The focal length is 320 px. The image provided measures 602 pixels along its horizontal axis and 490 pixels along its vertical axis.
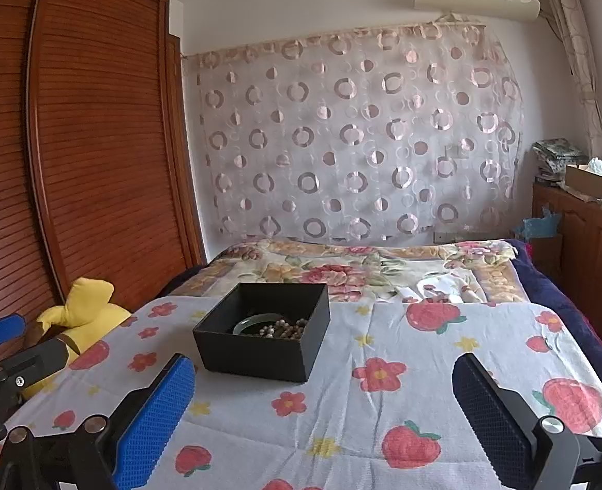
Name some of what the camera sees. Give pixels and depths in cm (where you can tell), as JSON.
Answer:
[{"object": "bangle", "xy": [258, 320]}, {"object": "beads", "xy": [285, 328], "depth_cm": 36.4}]

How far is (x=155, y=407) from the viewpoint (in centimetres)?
7.8

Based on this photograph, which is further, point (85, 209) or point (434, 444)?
point (85, 209)

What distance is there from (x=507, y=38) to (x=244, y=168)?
2134 mm

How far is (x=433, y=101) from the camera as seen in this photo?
1797 millimetres

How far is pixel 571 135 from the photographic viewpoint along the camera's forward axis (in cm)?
155.8

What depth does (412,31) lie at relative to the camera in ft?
5.52

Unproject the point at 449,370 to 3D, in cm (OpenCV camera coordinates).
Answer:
(15.5, 13.0, 29.0)

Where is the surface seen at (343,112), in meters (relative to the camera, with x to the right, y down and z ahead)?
(0.269, -0.879, 1.976)

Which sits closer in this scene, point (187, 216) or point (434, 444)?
point (434, 444)

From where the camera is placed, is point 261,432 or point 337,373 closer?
point 261,432

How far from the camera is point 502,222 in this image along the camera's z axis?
1875 mm

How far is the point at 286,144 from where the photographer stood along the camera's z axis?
213.3cm

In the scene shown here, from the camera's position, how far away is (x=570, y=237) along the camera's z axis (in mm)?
1304

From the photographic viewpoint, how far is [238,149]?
7.284 ft

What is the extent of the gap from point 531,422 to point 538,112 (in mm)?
2397

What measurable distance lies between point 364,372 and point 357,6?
2.30 m

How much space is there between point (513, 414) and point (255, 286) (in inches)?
15.46
